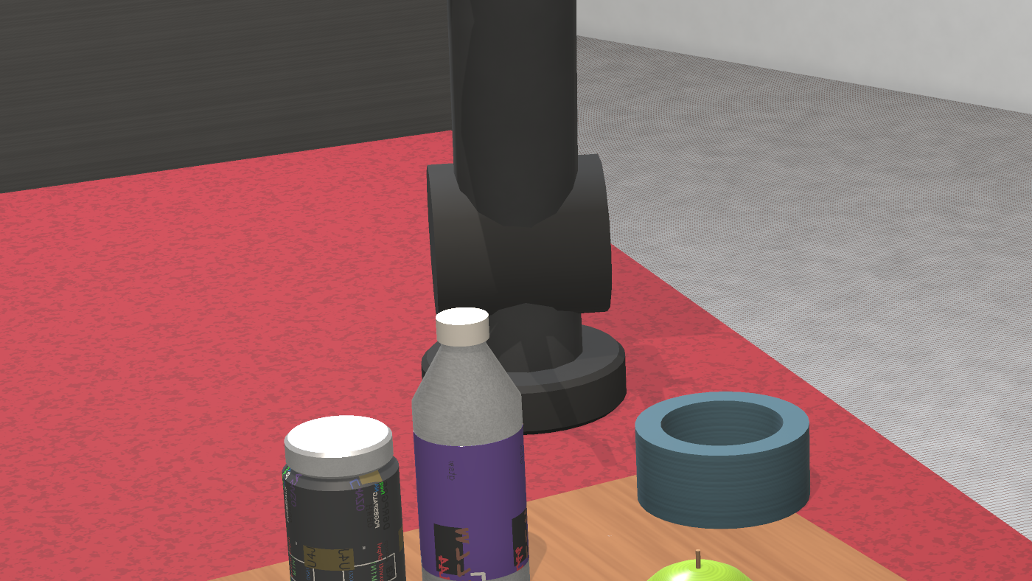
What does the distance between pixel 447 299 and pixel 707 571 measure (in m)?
0.419

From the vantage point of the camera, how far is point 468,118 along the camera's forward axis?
173.5 cm

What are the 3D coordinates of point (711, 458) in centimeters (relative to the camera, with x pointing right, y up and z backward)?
(11.8, -10.1, -161.9)

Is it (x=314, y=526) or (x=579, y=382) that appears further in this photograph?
(x=579, y=382)

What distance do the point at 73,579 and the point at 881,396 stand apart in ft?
8.068

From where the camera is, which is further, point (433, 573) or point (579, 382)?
point (579, 382)

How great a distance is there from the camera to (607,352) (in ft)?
6.028

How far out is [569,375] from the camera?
5.900ft

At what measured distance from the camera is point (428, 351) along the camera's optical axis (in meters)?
1.856

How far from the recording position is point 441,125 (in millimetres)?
2532

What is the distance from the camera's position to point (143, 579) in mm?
1602

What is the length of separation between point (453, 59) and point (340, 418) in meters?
0.338

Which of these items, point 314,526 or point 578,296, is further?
point 578,296

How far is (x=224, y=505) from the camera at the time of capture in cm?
170.4

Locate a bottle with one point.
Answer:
(469, 458)

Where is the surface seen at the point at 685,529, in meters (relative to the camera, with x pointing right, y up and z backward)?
(0.103, -0.145, -1.635)

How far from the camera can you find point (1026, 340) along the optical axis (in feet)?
13.547

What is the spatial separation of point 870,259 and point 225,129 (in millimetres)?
2250
